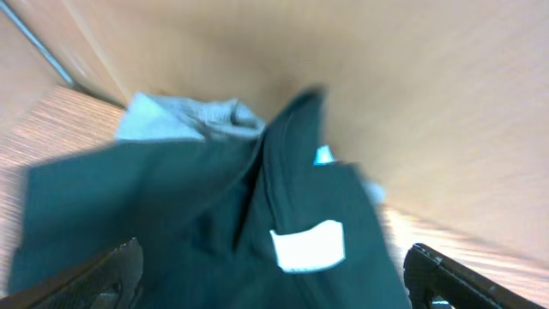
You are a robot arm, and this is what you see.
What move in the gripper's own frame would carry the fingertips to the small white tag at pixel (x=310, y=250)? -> Right: 2.0 centimeters / down: 4.5 centimeters / forward: 4.7 centimeters.
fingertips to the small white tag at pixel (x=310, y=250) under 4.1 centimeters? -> No.
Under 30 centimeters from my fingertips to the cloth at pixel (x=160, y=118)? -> Yes.
